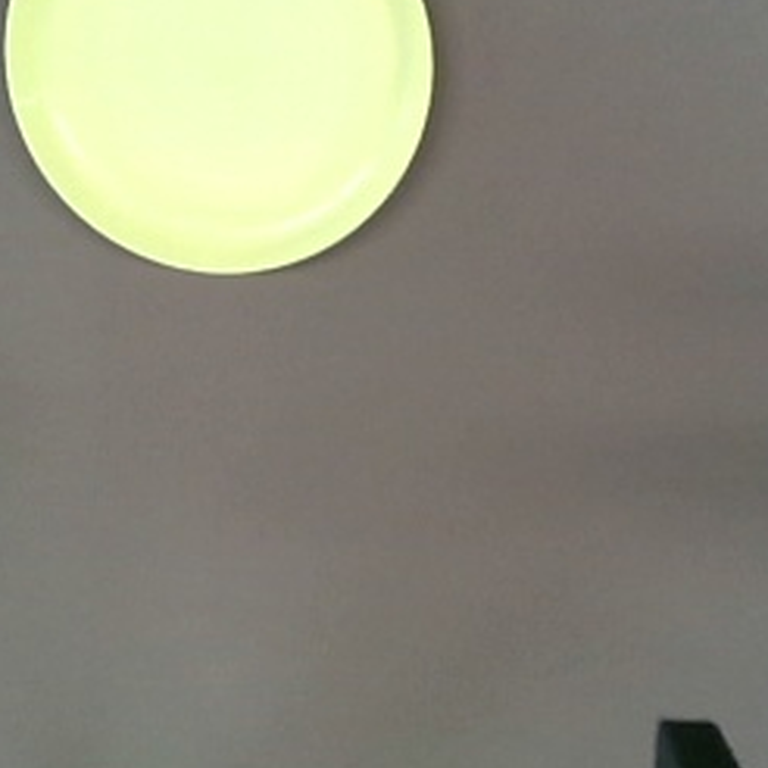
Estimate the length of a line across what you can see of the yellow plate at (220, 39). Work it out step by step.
Physical span ≈ 18.4 cm
Edge pixels: (7, 59), (429, 59)
Span in pixels = 429 − 7 = 422 px
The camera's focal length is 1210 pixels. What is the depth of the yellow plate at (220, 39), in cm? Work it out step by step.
Depth = focal length × physical span / span in pixels = 1210 × 18.4 / 422 = 52.8 cm
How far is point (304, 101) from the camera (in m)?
0.541
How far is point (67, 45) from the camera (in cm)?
53.0
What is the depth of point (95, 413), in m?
0.591
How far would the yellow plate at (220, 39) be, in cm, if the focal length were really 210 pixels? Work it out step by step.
Depth = focal length × physical span / span in pixels = 210 × 18.4 / 422 = 9.2 cm
